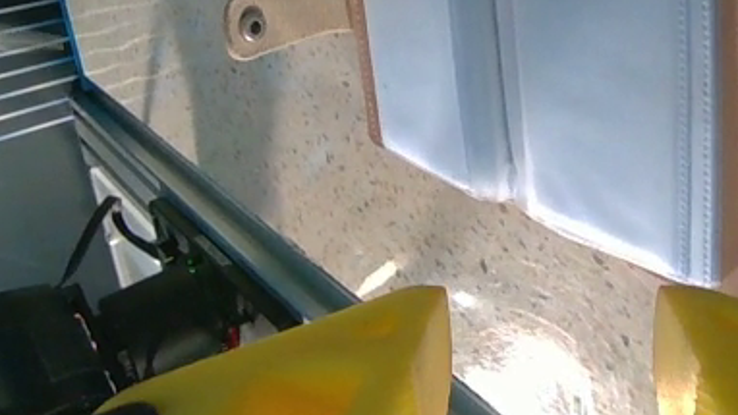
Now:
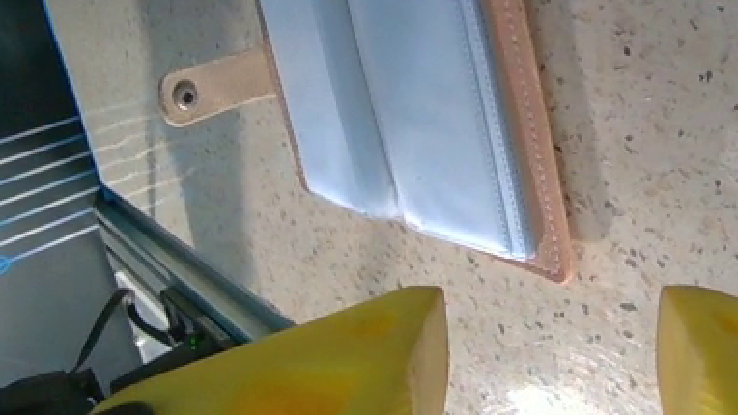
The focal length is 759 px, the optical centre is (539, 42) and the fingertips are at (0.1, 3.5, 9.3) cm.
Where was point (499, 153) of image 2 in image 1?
[700, 166]
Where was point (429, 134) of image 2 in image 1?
[592, 123]
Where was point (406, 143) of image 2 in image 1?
[550, 126]
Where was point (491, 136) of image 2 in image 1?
[694, 144]
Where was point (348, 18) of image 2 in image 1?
out of view
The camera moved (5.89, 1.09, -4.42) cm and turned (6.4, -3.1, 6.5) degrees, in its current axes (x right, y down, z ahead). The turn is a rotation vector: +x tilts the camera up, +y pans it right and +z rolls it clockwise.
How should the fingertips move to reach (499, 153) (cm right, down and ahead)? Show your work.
In image 1: (700, 166)
Lens distortion: small
With the camera's turn undone = (700, 166) rotated by (-6.4, 3.1, -6.5) degrees = (766, 235)
Shift in x = 766 - 499 = 267 px
Pixels from centre = 766 - 539 = 227 px
Depth = (focal length * move right - pixels from centre * move ahead) / shift = (759 * 5.89 - 227 * (-4.42)) / 267 = (4470.51 - (-1003.34)) / 267 = 5473.85 / 267 = 20.5 cm
Right of the camera = (x - centre x) * depth / focal length = (499 - 539) * 20.5 / 759 = -1.1 cm
Down from the camera = (y - centre y) * depth / focal length = (153 - 42) * 20.5 / 759 = 3.0 cm
From the fingertips = (right, down, depth) - fingertips = (-1.1, 3.0, 20.5) - (0.1, 3.5, 9.3) = (-1.2, -0.5, 11.2) cm
Would the fingertips close on that exact spot? no
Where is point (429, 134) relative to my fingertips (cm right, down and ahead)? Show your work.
In image 1: (592, 123)
Lens distortion: small
With the camera's turn undone = (592, 123) rotated by (-6.4, 3.1, -6.5) degrees = (649, 202)
Shift in x = 649 - 429 = 220 px
Pixels from centre = 649 - 539 = 110 px
Depth = (focal length * move right - pixels from centre * move ahead) / shift = (759 * 5.89 - 110 * (-4.42)) / 220 = (4470.51 - (-486.2)) / 220 = 4956.71 / 220 = 22.5 cm
Right of the camera = (x - centre x) * depth / focal length = (429 - 539) * 22.5 / 759 = -3.3 cm
Down from the camera = (y - centre y) * depth / focal length = (134 - 42) * 22.5 / 759 = 2.7 cm
From the fingertips = (right, down, depth) - fingertips = (-3.3, 2.7, 22.5) - (0.1, 3.5, 9.3) = (-3.4, -0.8, 13.2) cm
Would the fingertips close on that exact spot? no
